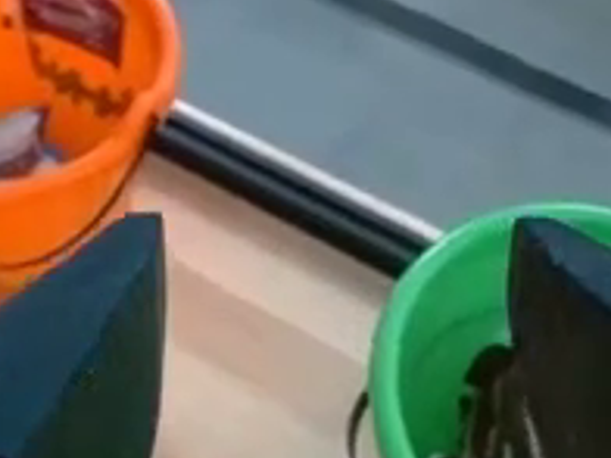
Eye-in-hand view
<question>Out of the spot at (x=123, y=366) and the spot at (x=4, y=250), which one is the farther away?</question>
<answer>the spot at (x=4, y=250)</answer>
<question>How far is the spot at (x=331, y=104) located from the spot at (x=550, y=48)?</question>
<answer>46.7 cm</answer>
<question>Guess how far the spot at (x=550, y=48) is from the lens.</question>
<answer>193.3 cm</answer>
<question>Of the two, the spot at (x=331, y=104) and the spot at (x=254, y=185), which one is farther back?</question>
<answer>the spot at (x=331, y=104)</answer>
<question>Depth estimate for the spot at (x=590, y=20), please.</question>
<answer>199.0 cm</answer>
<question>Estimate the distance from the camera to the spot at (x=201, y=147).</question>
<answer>56.8 cm</answer>
